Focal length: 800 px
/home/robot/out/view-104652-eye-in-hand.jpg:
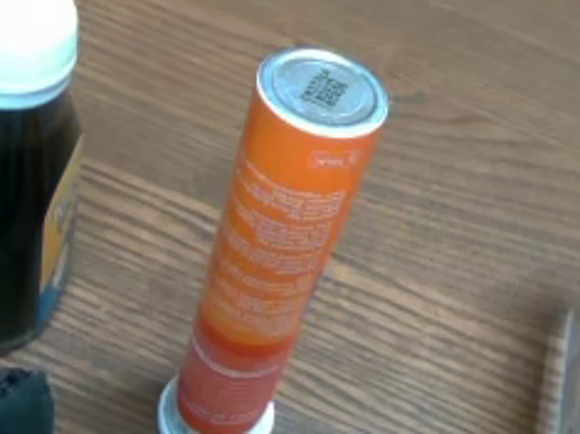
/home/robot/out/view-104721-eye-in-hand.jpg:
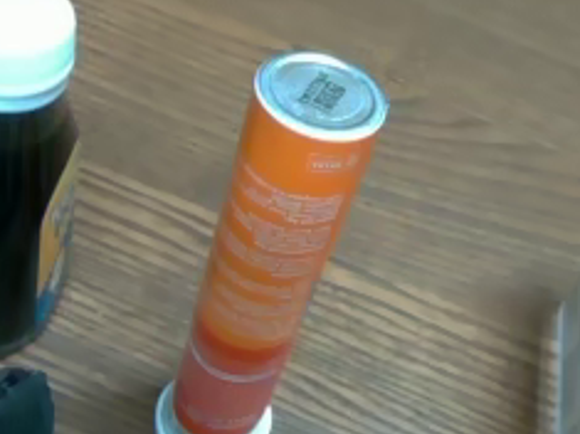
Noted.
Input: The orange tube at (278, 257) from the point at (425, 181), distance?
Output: 192 mm
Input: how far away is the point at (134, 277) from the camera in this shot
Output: 293 mm
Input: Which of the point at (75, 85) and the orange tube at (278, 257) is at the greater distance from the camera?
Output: the point at (75, 85)
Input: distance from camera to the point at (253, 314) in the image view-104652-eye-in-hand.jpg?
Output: 198 mm
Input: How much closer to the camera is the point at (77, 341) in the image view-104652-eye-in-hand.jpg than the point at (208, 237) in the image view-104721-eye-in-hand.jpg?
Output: 41 mm
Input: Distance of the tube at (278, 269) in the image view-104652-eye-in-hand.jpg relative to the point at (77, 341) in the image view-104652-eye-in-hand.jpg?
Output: 110 mm
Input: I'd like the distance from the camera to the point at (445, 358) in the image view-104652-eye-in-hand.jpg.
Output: 295 mm
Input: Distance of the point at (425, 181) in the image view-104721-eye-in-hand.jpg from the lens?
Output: 359 mm
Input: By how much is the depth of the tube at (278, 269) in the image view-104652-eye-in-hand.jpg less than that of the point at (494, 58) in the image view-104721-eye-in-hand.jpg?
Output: 259 mm
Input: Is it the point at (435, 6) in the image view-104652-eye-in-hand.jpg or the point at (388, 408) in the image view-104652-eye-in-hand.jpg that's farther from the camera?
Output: the point at (435, 6) in the image view-104652-eye-in-hand.jpg
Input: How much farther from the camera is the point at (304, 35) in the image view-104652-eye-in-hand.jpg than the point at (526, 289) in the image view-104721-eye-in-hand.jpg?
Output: 83 mm
